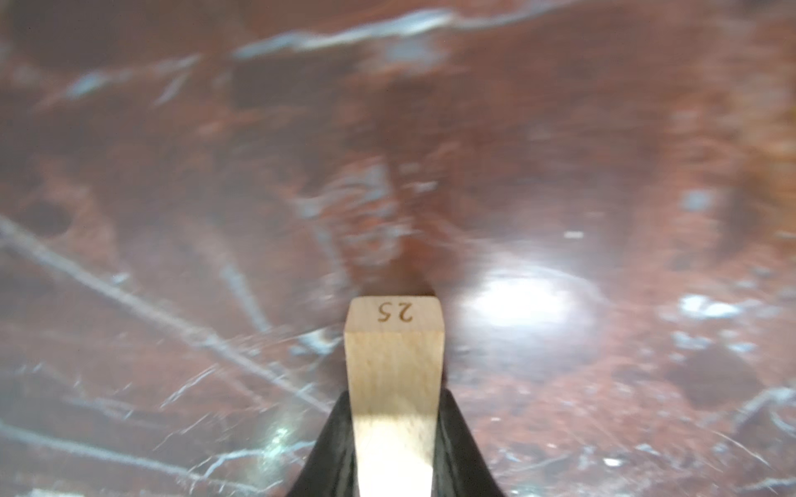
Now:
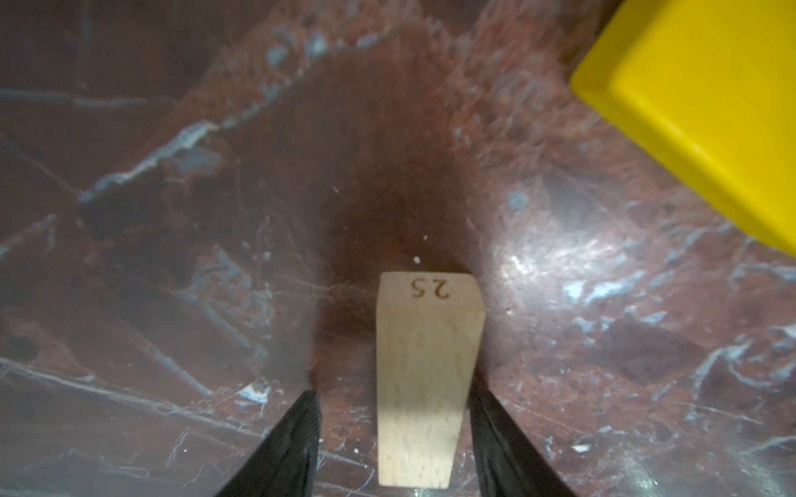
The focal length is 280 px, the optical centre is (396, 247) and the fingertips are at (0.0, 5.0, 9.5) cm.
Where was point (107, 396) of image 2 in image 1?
[130, 306]
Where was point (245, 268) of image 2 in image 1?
[395, 194]
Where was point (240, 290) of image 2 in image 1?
[373, 218]
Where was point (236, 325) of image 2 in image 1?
[345, 256]
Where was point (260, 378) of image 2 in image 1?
[336, 325]
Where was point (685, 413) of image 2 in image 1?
[715, 444]
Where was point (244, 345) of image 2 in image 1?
[341, 282]
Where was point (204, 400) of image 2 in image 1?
[254, 337]
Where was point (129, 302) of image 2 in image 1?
[229, 196]
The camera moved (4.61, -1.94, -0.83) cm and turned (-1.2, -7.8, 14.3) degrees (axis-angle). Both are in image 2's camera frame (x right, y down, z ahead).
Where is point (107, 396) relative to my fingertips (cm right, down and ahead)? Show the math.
In image 1: (130, 306)
Lens distortion: small
Corrected for the turn = (130, 306) rotated by (1.2, 7.8, -14.3) degrees = (214, 347)
Shift in x = 214 - 107 = 107 px
Pixels from centre = 214 - 396 = -182 px
Depth = (focal length · move right - pixels from centre · move ahead) / shift = (280 · 4.61 - (-182) · (-0.83)) / 107 = (1290.8 - 151.06) / 107 = 1139.74 / 107 = 10.7 cm
Right of the camera ≈ -11.1 cm
Down from the camera ≈ 5.4 cm
Offset = (right, down, depth) - fingertips = (-11.1, 5.4, 10.7) - (0.0, 5.0, 9.5) = (-11.1, 0.4, 1.2) cm
Between the fingers? no
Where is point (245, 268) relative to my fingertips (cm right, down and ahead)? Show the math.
In image 1: (395, 194)
Lens distortion: small
Corrected for the turn = (395, 194) rotated by (1.2, 7.8, -14.3) degrees = (419, 185)
Shift in x = 419 - 245 = 174 px
Pixels from centre = 419 - 396 = 23 px
Depth = (focal length · move right - pixels from centre · move ahead) / shift = (280 · 4.61 - 23 · (-0.83)) / 174 = (1290.8 - (-19.09)) / 174 = 1309.89 / 174 = 7.5 cm
Right of the camera = (x - centre x) · depth / focal length = (245 - 396) · 7.5 / 280 = -4.0 cm
Down from the camera = (y - centre y) · depth / focal length = (268 - 247) · 7.5 / 280 = 0.6 cm
Offset = (right, down, depth) - fingertips = (-4.0, 0.6, 7.5) - (0.0, 5.0, 9.5) = (-4.0, -4.4, -2.0) cm
Between the fingers? no
